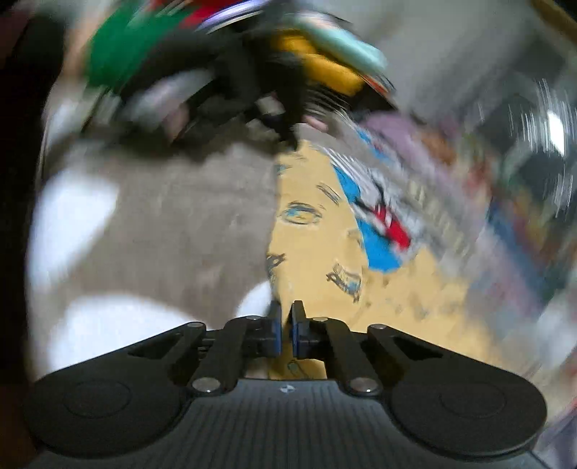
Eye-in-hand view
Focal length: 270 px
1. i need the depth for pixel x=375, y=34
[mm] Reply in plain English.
Pixel x=375, y=34 lies at roughly 1598 millimeters from the camera.
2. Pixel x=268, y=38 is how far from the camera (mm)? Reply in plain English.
In camera coordinates, pixel x=268, y=38 has a depth of 182 millimeters.
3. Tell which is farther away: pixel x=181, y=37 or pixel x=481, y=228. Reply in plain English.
Of pixel x=181, y=37 and pixel x=481, y=228, the camera is farther from pixel x=481, y=228.
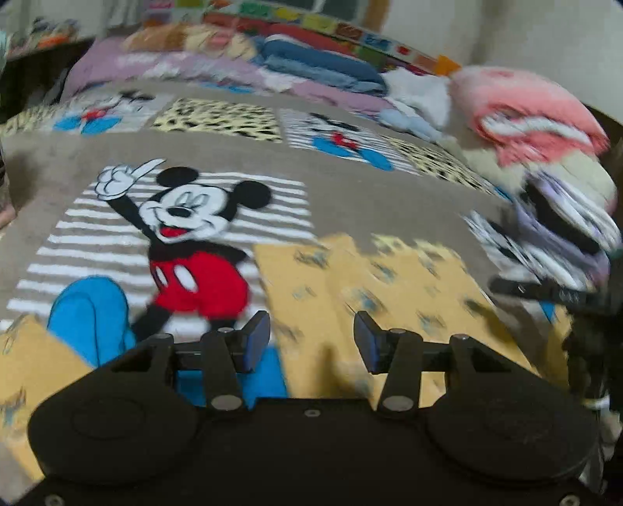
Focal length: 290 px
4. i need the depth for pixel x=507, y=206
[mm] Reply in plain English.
Pixel x=507, y=206 lies at roughly 656 millimeters from the camera.
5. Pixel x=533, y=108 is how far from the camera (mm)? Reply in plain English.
In camera coordinates, pixel x=533, y=108 has a depth of 649 millimeters.
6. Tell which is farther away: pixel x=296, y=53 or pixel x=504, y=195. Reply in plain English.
Of pixel x=296, y=53 and pixel x=504, y=195, the camera is farther from pixel x=296, y=53.
